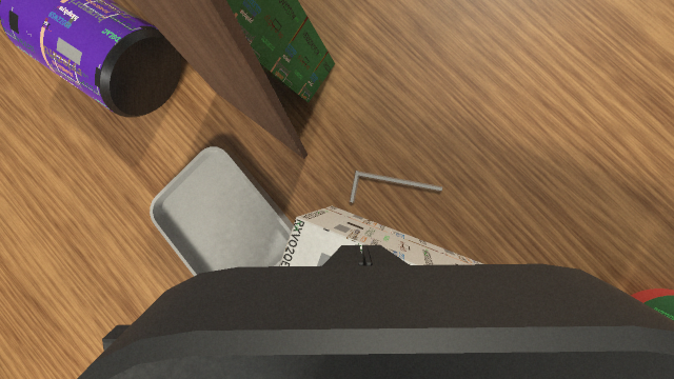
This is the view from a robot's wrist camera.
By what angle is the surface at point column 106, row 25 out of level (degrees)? 33
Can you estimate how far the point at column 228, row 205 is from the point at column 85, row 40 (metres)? 0.15
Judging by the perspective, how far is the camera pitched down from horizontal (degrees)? 79
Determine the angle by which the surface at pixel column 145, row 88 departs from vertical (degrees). 0
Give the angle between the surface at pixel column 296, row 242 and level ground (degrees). 0
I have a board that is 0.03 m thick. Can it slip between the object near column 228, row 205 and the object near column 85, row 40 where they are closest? Yes
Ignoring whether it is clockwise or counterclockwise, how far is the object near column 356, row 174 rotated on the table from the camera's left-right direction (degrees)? 11
